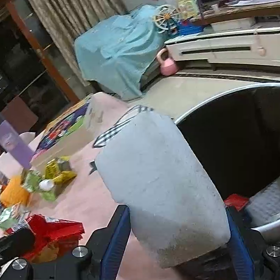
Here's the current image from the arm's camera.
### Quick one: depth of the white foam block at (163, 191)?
100 mm

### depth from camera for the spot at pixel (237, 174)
287 mm

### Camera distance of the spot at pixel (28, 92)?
3399 mm

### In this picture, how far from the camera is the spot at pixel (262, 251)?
66 mm

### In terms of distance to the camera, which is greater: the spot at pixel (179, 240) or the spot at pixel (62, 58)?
the spot at pixel (62, 58)

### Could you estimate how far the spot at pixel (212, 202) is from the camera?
91 mm

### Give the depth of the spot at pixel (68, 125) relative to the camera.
488 mm

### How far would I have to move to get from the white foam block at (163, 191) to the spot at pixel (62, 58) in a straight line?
2836 mm

